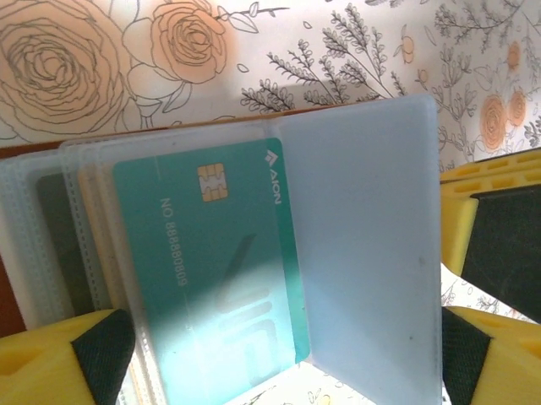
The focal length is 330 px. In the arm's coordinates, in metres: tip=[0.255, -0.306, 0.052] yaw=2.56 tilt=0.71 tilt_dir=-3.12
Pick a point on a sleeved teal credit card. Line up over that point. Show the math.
Sleeved teal credit card: pixel (211, 278)
Going straight down, the gripper lands at: (245, 302)
Gap right in the image ≈ -0.012 m
Gap up in the image ≈ 0.010 m
Image right, in the arm's axes = (cos(yaw), sin(yaw)) = (cos(2.56), sin(2.56)) = (-0.836, 0.549)
Image up, in the arm's axes = (-sin(yaw), cos(yaw)) = (-0.549, -0.836)
Move = gap right * image right + gap up * image up = -0.012 * (-0.836, 0.549) + 0.010 * (-0.549, -0.836) = (0.005, -0.015) m
New position = tip + move = (0.255, -0.306) + (0.005, -0.015) = (0.260, -0.321) m
Length of the move = sqrt(0.005^2 + (-0.015)^2) = 0.016 m
Already lined up (within 0.02 m)? 0.016 < 0.02, so yes
